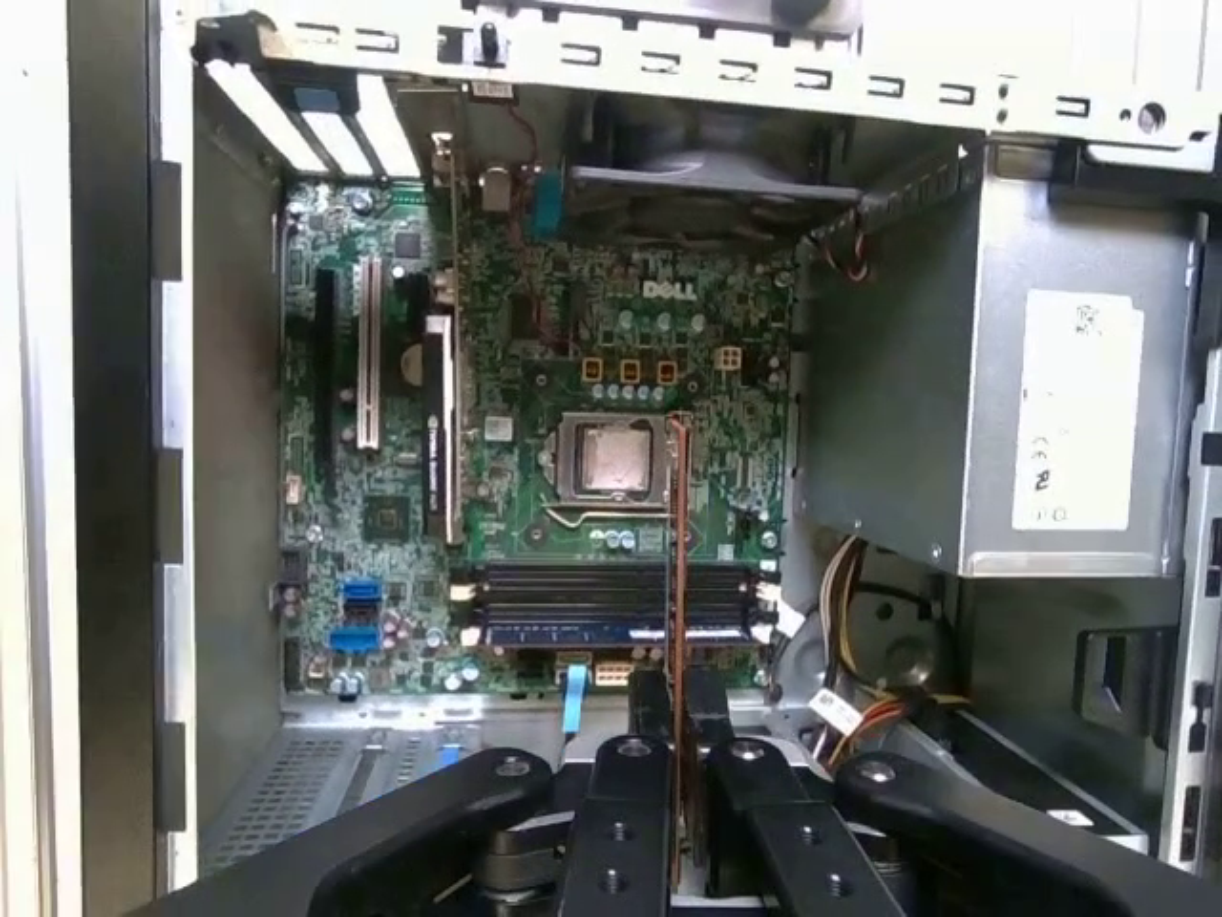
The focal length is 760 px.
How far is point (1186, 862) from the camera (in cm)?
25.8
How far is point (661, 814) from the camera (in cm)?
9.4
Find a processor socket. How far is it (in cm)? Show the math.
Pixel: (608, 457)
Opposite edges: (606, 506), (610, 413)
Apparent size = √((610 - 606)² + (506 - 413)²) = 93 px
Real size ≈ 4.6 cm
Distance = focal length · real size / apparent size = 760 · 4.6 / 93 = 37.6 cm
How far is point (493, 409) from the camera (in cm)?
36.4
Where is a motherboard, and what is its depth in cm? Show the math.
Pixel: (485, 383)
Opposite edges: (283, 438), (783, 452)
Apparent size = √((783 - 283)² + (452 - 438)²) = 500 px
Real size ≈ 24.3 cm
Distance = focal length · real size / apparent size = 760 · 24.3 / 500 = 36.9 cm
